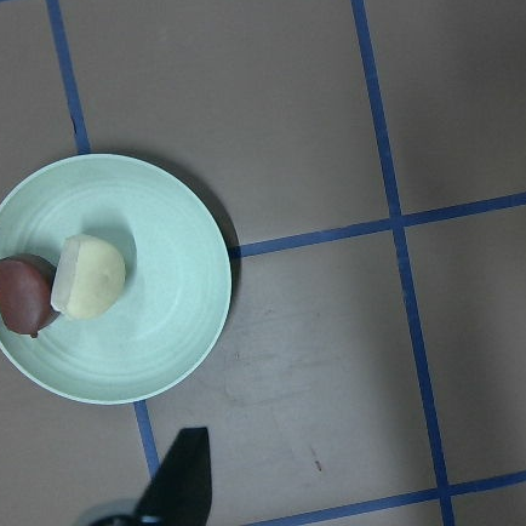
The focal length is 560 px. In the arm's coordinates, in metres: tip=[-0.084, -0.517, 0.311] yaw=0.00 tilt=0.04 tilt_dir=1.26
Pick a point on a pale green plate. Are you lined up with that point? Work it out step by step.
Pale green plate: pixel (125, 355)
Going straight down, the gripper lands at: (344, 278)
Gap right in the image ≈ -0.186 m
Gap up in the image ≈ -0.064 m
Image right, in the arm's axes = (cos(yaw), sin(yaw)) = (cos(0.00), sin(0.00)) = (1.000, 0.000)
Image up, in the arm's axes = (-sin(yaw), cos(yaw)) = (0.000, 1.000)
Move = gap right · image right + gap up · image up = -0.186 · (1.000, 0.000) + (-0.064) · (0.000, 1.000) = (-0.186, -0.064) m
Target = tip + move = (-0.084, -0.517) + (-0.186, -0.064) = (-0.270, -0.581) m
Length of the move = √((-0.186)² + (-0.064)²) = 0.197 m
Lined up (within 0.02 m)? 0.197 ≥ 0.02, so no
